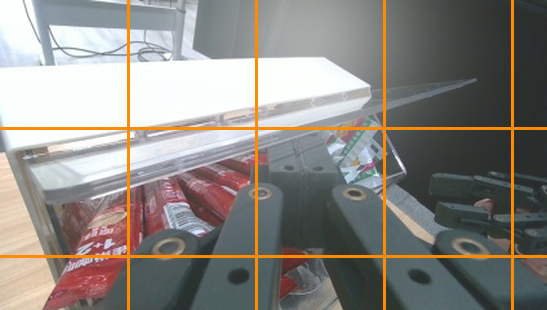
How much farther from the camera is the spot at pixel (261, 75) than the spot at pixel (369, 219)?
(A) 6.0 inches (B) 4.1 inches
A

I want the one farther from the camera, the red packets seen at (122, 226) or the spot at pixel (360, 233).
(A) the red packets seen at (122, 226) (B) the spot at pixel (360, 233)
A

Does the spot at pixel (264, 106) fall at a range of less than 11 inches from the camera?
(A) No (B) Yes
B

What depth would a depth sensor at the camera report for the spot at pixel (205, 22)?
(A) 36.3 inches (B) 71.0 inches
B

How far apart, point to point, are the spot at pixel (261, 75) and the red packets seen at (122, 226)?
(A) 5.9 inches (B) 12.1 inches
A

